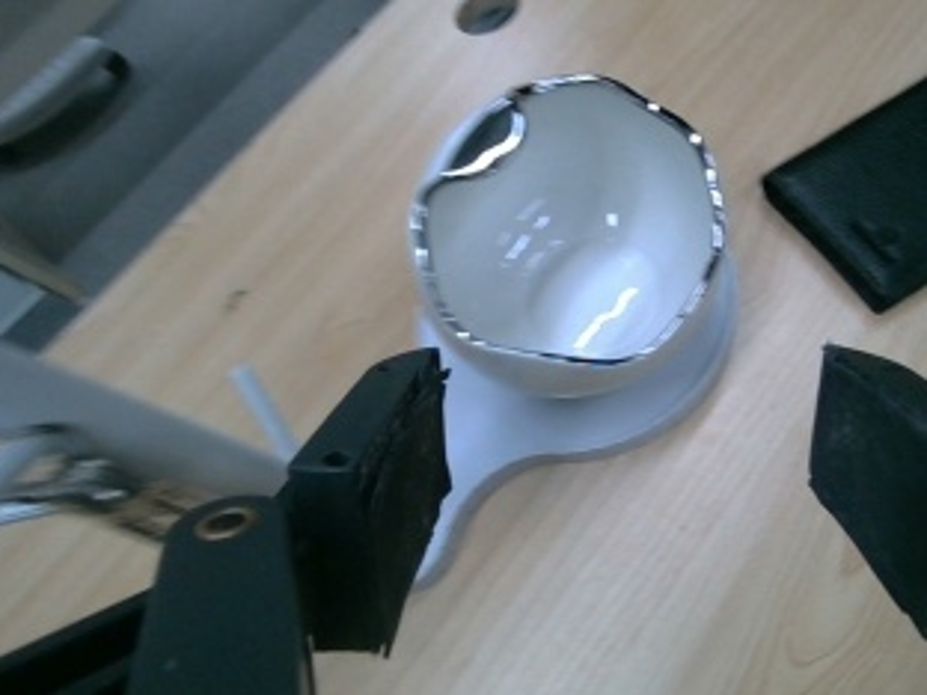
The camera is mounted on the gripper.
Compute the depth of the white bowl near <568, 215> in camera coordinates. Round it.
It's roughly 33 cm from the lens.
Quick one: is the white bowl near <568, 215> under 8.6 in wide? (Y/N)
Y
